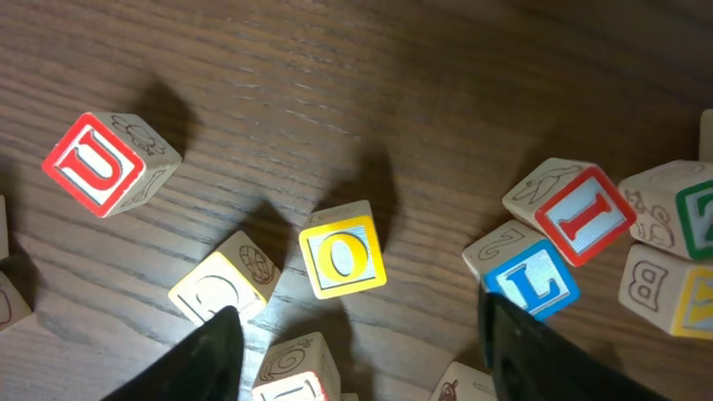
Which side, left or right, should the arm veer to deliberately nudge the pale wooden cube at (234, 279)?
[A] right [B] left
B
If the arm slides the pale wooden cube at (234, 279) to the right in the image, does that move it away from or toward the plain-sided block at (113, 160)?
[A] away from [B] toward
A
If the robot must leave behind whichever item appears nearer the top of the photo, which of the plain-sided block at (113, 160) or the pale wooden cube at (234, 279) does it take?
[A] the plain-sided block [B] the pale wooden cube
B
If a crop box centered on the yellow cube at (340, 246) were slid until it was centered on the pale block at (514, 260), would it slide right or left?
[A] left [B] right
B
Sweeping your eyes left to right across the picture, which one do you see second, the yellow cube at (340, 246) or the pale block at (514, 260)?
[A] the pale block [B] the yellow cube
A
